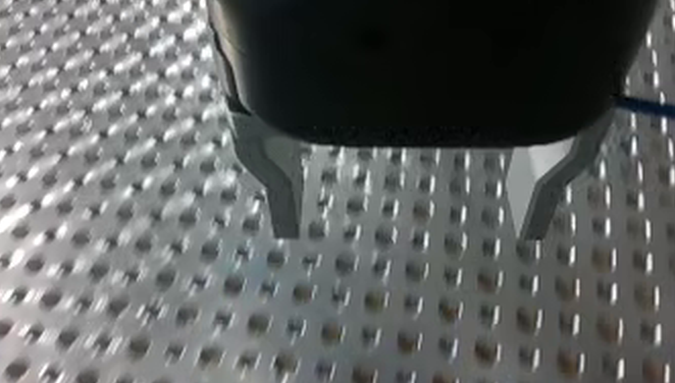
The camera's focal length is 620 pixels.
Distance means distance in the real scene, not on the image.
What's the as-the-crow-flies distance from the spot at pixel x=33, y=106 to the spot at pixel x=209, y=343? Answer: 16.9 cm
What's the as-the-crow-flies distance from the spot at pixel x=37, y=161 to the spot at pixel x=504, y=324? Answer: 22.2 cm
What's the as-the-crow-flies distance from the spot at pixel x=567, y=214 to the spot at pixel x=510, y=316? Answer: 5.3 cm
